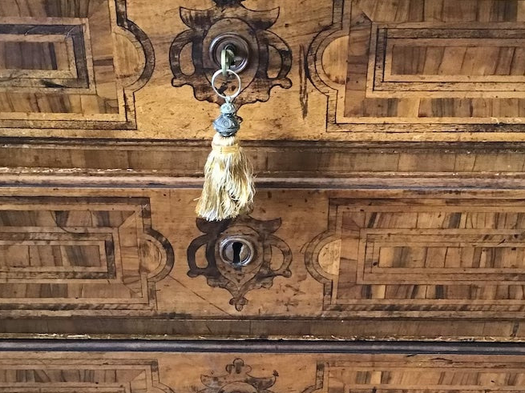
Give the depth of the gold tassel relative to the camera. 36.9 inches
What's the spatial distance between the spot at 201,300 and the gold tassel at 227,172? 7.1 inches
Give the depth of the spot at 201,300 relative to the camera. 42.4 inches
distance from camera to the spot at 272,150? 39.4 inches
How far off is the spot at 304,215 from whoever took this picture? 40.5 inches
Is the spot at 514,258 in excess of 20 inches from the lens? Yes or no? yes
